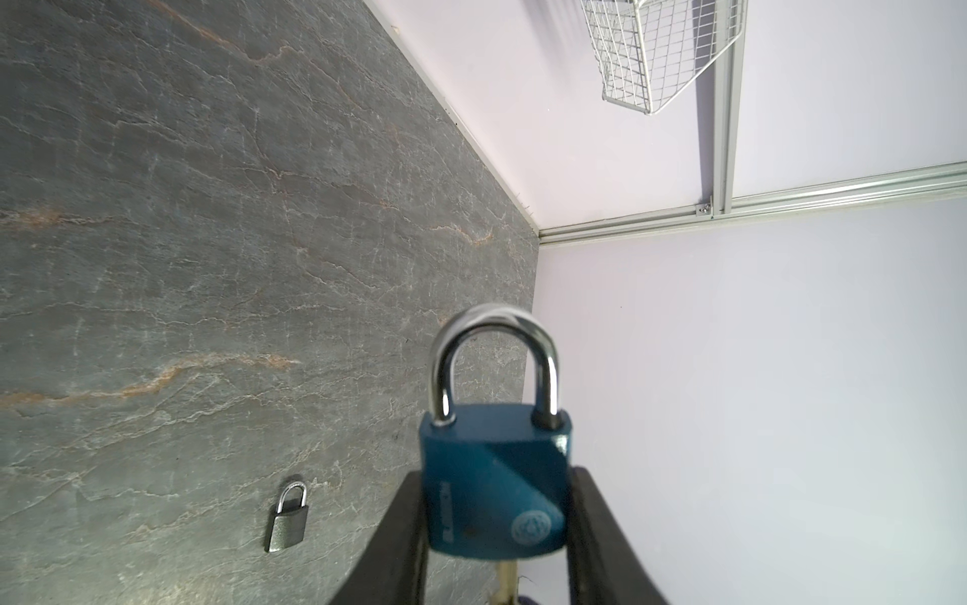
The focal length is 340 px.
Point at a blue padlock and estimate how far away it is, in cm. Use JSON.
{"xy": [498, 455], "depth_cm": 7.9}
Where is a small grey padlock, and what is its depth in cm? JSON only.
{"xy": [287, 530], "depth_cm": 30.6}
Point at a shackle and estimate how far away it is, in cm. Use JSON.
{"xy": [485, 318], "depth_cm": 7.7}
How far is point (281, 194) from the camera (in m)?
0.324
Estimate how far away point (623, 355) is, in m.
0.725
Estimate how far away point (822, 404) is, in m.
0.554
